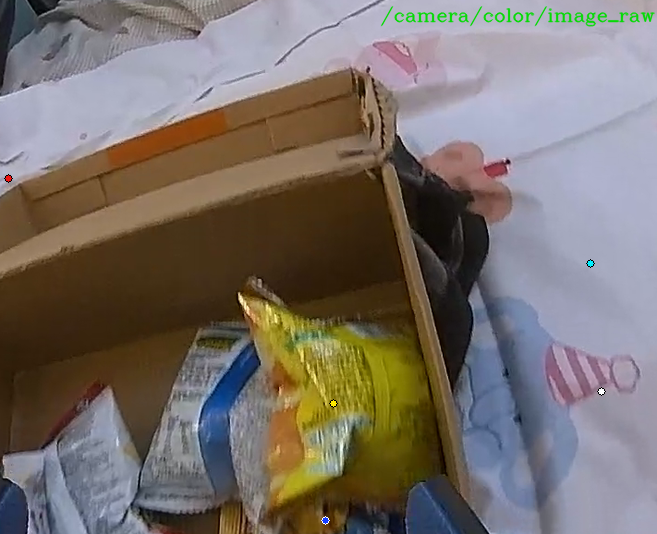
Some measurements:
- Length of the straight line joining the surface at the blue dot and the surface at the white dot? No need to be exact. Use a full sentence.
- In the real scene, the surface at the blue dot and the surface at the white dot are separated by 6 inches, point to point.
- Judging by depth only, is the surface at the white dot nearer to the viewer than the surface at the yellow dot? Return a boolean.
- false
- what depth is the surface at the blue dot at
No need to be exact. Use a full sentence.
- The depth of the surface at the blue dot is 9 inches.
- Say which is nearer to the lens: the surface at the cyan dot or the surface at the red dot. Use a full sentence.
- Between the surface at the cyan dot and the surface at the red dot, the lens is nearest to the surface at the cyan dot.
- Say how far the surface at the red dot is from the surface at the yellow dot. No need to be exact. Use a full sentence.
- Measured point to point, the surface at the red dot and the surface at the yellow dot are 21 inches apart.
